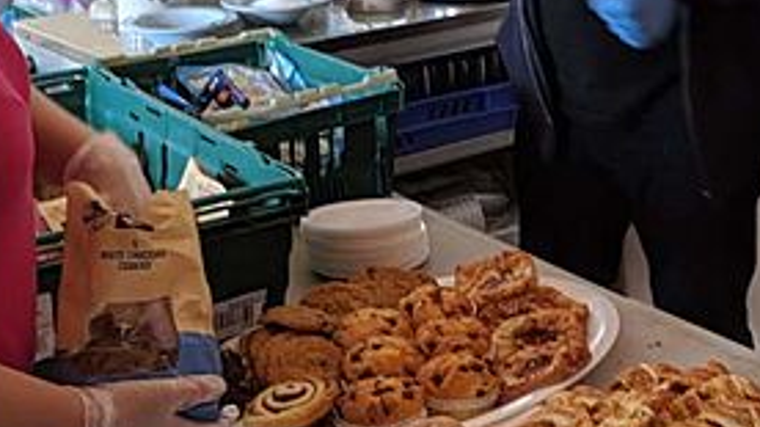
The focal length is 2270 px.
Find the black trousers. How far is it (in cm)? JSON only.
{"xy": [648, 205], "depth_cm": 318.3}
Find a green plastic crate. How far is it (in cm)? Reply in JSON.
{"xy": [309, 128], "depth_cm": 259.1}
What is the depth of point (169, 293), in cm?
211.6
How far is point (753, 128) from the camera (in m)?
3.099
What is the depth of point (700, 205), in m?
3.150
